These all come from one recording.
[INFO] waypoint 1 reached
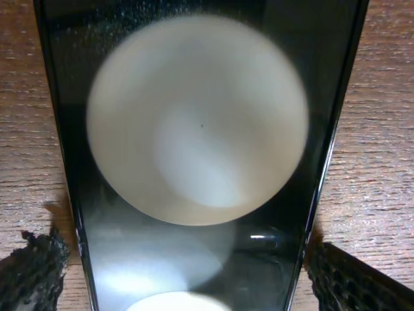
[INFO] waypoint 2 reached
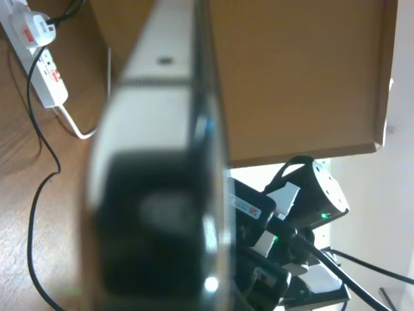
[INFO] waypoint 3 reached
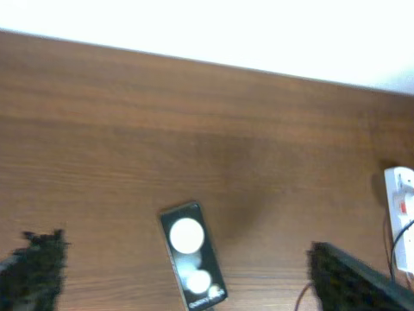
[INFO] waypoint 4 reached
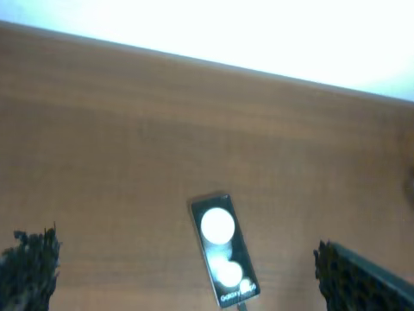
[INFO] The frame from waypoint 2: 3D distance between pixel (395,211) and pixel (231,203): 368 centimetres
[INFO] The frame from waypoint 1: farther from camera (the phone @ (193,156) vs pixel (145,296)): pixel (145,296)
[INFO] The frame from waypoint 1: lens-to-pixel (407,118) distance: 8 centimetres
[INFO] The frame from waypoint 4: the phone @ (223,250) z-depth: 44 centimetres
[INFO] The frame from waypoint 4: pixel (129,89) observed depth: 50 centimetres
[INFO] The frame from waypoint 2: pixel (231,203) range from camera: 20 centimetres
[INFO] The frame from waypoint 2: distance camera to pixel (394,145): 289 centimetres
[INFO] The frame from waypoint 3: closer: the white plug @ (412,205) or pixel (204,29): pixel (204,29)
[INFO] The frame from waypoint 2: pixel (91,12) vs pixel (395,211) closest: pixel (91,12)
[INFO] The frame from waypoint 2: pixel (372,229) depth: 330 centimetres
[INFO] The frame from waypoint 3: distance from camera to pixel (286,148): 56 centimetres
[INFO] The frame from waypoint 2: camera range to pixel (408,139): 285 centimetres
